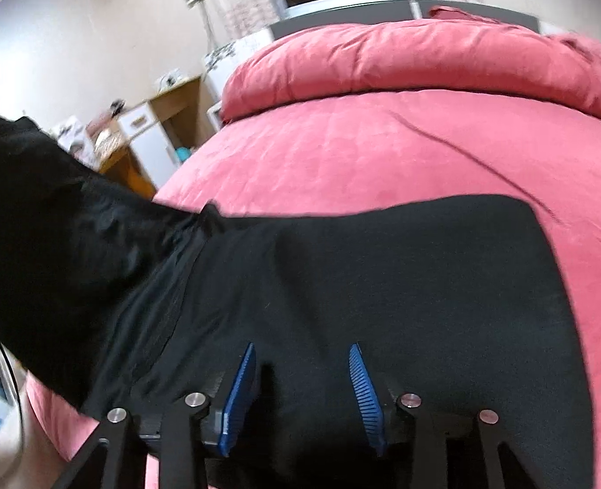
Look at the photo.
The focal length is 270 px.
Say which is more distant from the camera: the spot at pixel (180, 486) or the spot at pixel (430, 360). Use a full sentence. From the camera's viewpoint, the farther of the spot at pixel (180, 486) and the spot at pixel (430, 360) is the spot at pixel (430, 360).
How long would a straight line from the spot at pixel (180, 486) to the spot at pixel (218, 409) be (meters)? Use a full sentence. The direct distance between the spot at pixel (180, 486) and the spot at pixel (218, 409) works out to 0.030 m.
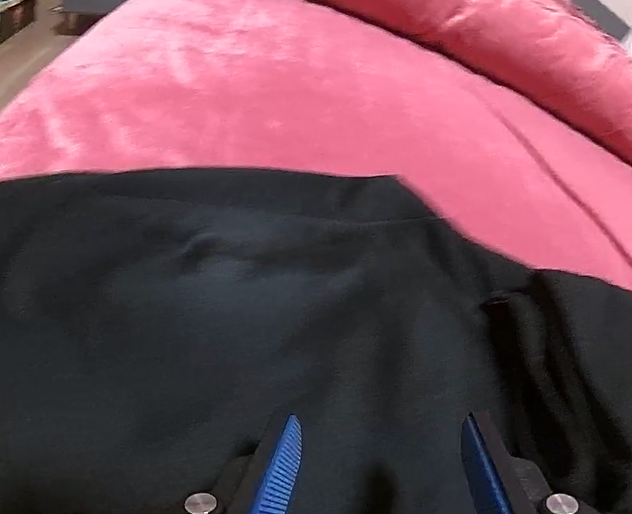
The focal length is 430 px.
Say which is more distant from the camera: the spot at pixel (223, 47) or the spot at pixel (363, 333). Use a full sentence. From the camera's viewpoint, the farther of the spot at pixel (223, 47) and the spot at pixel (363, 333) is the spot at pixel (223, 47).
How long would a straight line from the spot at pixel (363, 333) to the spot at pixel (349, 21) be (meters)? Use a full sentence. The direct distance between the spot at pixel (363, 333) and the spot at pixel (349, 21) works out to 0.571 m.
